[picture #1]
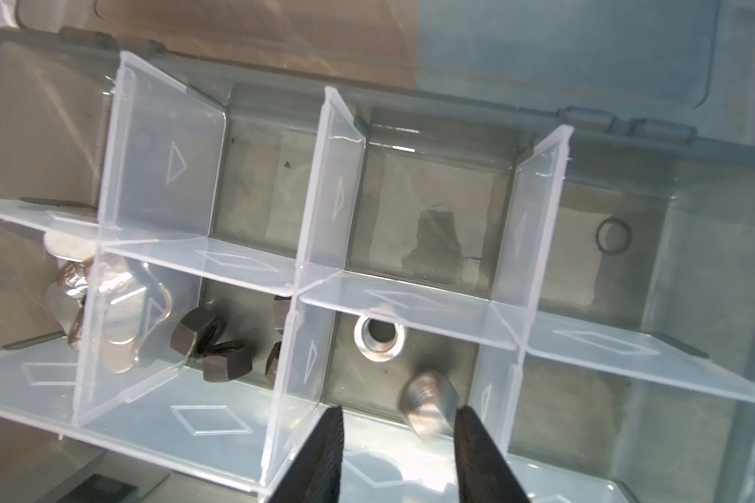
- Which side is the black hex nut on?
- left
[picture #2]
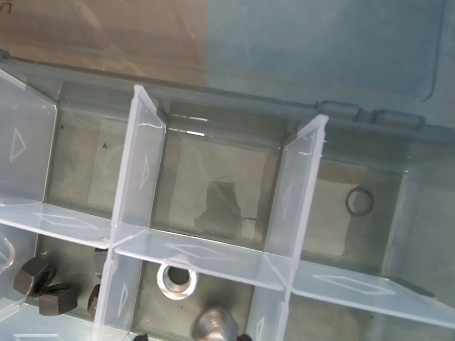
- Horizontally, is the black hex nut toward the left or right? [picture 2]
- left
